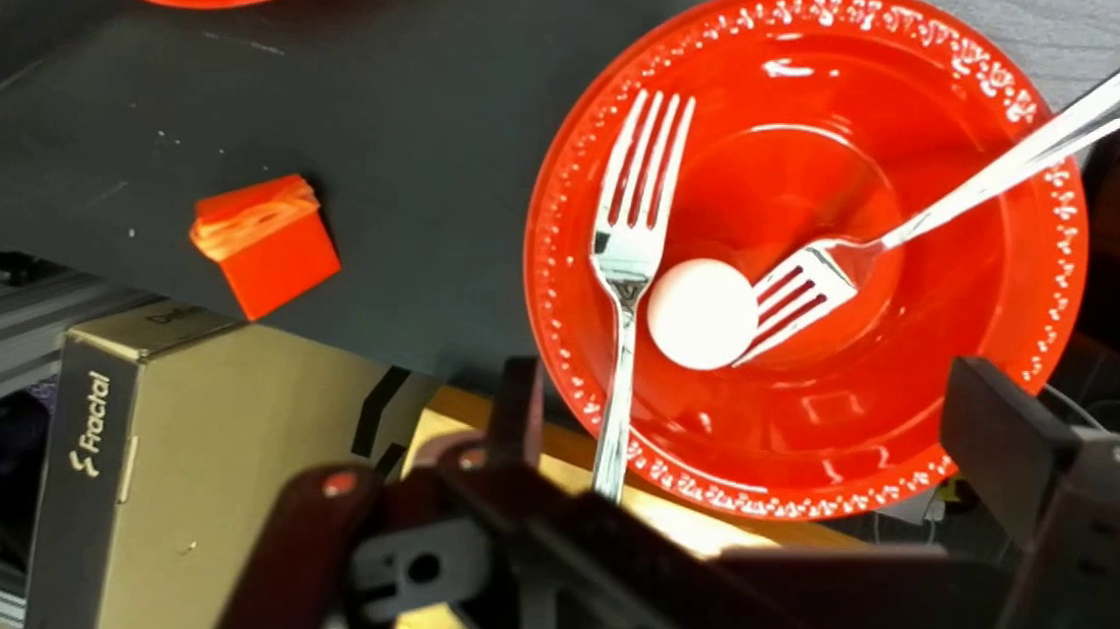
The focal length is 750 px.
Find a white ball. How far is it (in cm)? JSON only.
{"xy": [704, 314], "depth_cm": 26.7}
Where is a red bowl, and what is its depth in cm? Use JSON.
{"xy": [920, 134], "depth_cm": 24.6}
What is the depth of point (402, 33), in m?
0.277
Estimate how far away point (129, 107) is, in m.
0.294
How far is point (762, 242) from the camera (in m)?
0.279
